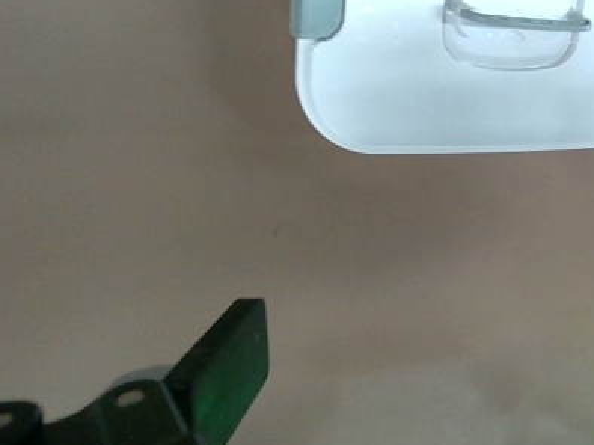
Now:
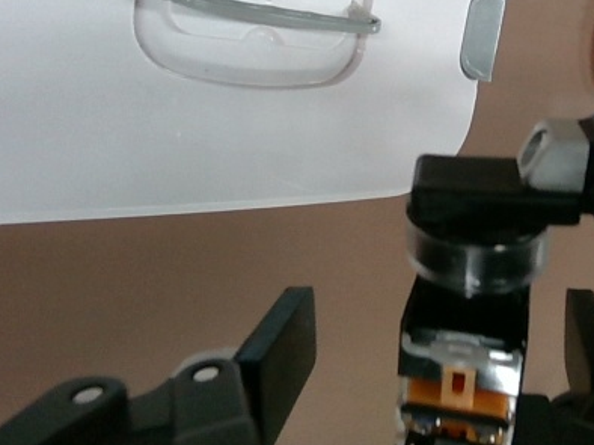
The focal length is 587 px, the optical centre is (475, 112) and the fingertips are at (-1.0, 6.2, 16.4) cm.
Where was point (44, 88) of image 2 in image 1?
[396, 75]
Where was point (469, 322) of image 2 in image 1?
out of view
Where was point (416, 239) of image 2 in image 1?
out of view
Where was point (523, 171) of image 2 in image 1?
out of view
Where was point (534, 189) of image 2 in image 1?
out of view
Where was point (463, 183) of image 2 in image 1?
out of view
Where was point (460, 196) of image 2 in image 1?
out of view
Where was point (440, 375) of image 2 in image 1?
out of view
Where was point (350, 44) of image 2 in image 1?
[568, 37]
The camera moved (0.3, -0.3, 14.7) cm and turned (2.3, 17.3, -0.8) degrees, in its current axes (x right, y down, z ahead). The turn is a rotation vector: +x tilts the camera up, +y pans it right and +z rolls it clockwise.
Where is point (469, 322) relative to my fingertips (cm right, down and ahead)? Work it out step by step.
Same point in image 1: out of view, so can't triangulate
Estimated depth ≈ 15.6 cm
Right of the camera = (x − centre x) × depth / focal length = (469 − 475) × 15.6 / 587 = -0.2 cm
Down from the camera = (y − centre y) × depth / focal length = (322 − 112) × 15.6 / 587 = 5.6 cm
Offset = (right, down, depth) − fingertips = (-0.2, 5.6, 15.6) − (-1.0, 6.2, 16.4) = (0.8, -0.6, -0.8) cm
Between the fingers? yes
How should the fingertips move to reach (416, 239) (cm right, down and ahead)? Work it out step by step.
Same point in image 1: out of view, so can't triangulate
Estimated depth ≈ 15.5 cm
Right of the camera = (x − centre x) × depth / focal length = (416 − 475) × 15.5 / 587 = -1.6 cm
Down from the camera = (y − centre y) × depth / focal length = (239 − 112) × 15.5 / 587 = 3.4 cm
Offset = (right, down, depth) − fingertips = (-1.6, 3.4, 15.5) − (-1.0, 6.2, 16.4) = (-0.6, -2.8, -0.9) cm
Between the fingers? no
